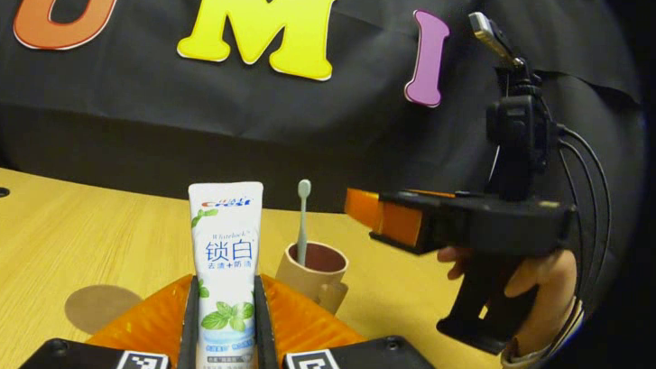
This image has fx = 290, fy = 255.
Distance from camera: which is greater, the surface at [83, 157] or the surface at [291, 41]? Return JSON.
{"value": "surface at [291, 41]"}
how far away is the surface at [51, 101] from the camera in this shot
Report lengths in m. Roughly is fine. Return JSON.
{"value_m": 0.34}
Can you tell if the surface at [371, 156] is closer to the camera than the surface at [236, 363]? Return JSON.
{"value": false}
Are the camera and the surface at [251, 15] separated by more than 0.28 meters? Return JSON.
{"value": true}
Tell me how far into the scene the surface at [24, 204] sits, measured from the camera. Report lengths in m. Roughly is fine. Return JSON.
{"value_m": 0.27}
